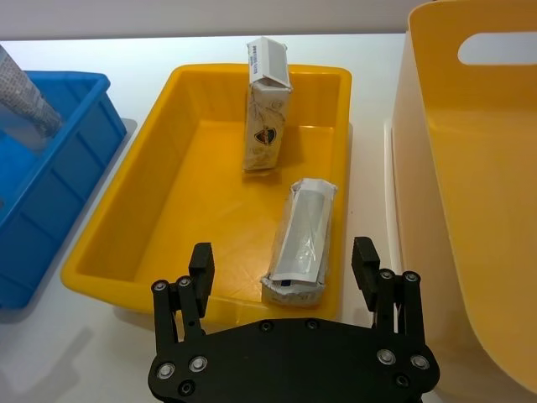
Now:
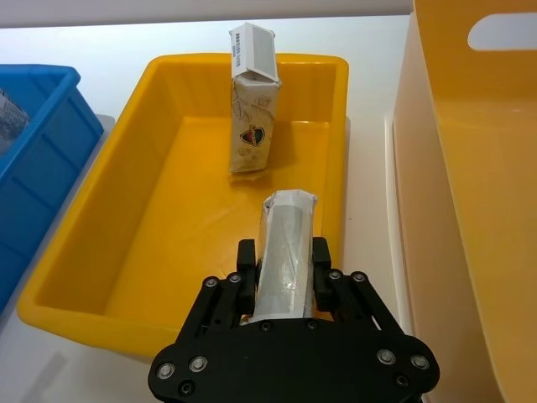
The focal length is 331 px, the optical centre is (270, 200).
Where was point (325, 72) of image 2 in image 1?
[331, 82]
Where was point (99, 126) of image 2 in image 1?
[123, 128]
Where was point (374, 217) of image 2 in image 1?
[374, 211]
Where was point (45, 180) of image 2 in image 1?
[76, 173]
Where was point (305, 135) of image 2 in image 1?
[312, 138]
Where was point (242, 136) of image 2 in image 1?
[256, 136]
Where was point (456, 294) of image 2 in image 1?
[439, 261]
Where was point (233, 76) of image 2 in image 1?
[251, 82]
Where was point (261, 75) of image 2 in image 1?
[275, 82]
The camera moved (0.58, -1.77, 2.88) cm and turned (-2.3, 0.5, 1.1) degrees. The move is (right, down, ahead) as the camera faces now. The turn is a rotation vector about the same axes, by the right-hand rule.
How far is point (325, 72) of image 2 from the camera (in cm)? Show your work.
Same point in image 1: (331, 82)
Lens distortion: small
With the camera's turn undone = (331, 82) rotated by (2.3, -0.5, -1.1) degrees = (326, 66)
Shift in y = 66 − 72 = -6 px, too small to triangulate
Depth ≈ 28.0 cm
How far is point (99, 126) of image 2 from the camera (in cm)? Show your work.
Same point in image 1: (123, 128)
Lens distortion: small
With the camera's turn undone = (123, 128) rotated by (2.3, -0.5, -1.1) degrees = (117, 117)
Shift in x = 117 − 99 = 18 px
Pixels from centre = 117 − 270 = -153 px
Depth = (focal length × move right − pixels from centre × move ahead) ÷ shift = (331 × 0.58 − (-153) × 2.88) ÷ 18 = (191.98 − (-440.64)) ÷ 18 = 632.62 ÷ 18 = 35.1 cm
